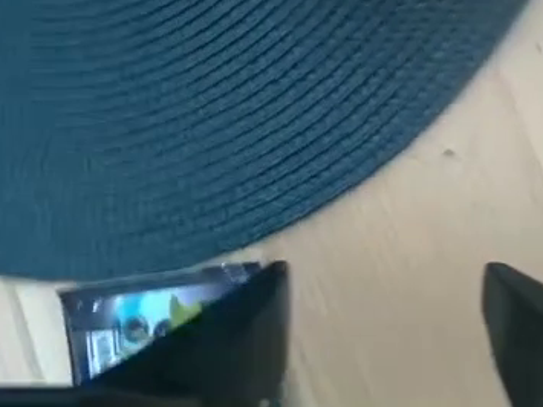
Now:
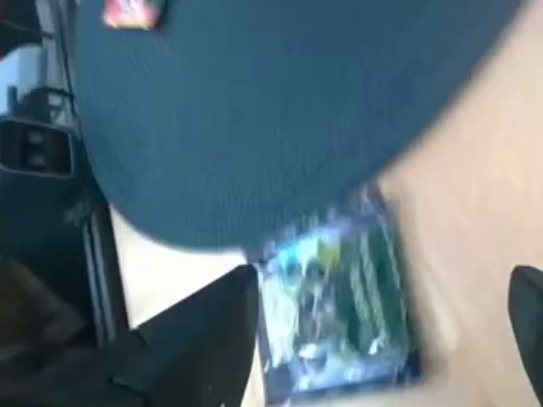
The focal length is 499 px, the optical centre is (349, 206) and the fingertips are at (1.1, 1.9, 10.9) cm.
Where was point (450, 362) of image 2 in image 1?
out of view
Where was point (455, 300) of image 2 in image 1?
[321, 385]
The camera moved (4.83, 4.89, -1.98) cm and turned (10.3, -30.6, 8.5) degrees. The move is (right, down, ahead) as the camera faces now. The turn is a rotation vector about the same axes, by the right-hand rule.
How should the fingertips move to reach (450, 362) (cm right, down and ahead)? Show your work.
Same point in image 1: out of view, so can't triangulate
Estimated depth ≈ 14.3 cm
Right of the camera = (x − centre x) × depth / focal length = (450 − 349) × 14.3 / 499 = 2.9 cm
Down from the camera = (y − centre y) × depth / focal length = (362 − 206) × 14.3 / 499 = 4.5 cm
Offset = (right, down, depth) − fingertips = (2.9, 4.5, 14.3) − (1.1, 1.9, 10.9) = (1.8, 2.6, 3.4) cm
Between the fingers? no
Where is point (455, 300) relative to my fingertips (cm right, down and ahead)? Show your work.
Same point in image 1: (321, 385)
Lens distortion: small
Corrected for the turn = (321, 385) rotated by (-10.3, 30.6, -8.5) degrees = (663, 513)
Disparity in y = 513 − 300 = 213 px
Pixels from centre = 513 − 206 = 307 px
Depth = (focal length × move down − pixels from centre × move ahead) / disparity = (499 × 4.89 − 307 × (-1.98)) / 213 = (2440.11 − (-607.86)) / 213 = 3047.97 / 213 = 14.3 cm
Right of the camera = (x − centre x) × depth / focal length = (455 − 349) × 14.3 / 499 = 3.0 cm
Down from the camera = (y − centre y) × depth / focal length = (300 − 206) × 14.3 / 499 = 2.7 cm
Offset = (right, down, depth) − fingertips = (3.0, 2.7, 14.3) − (1.1, 1.9, 10.9) = (1.9, 0.8, 3.4) cm
Between the fingers? no
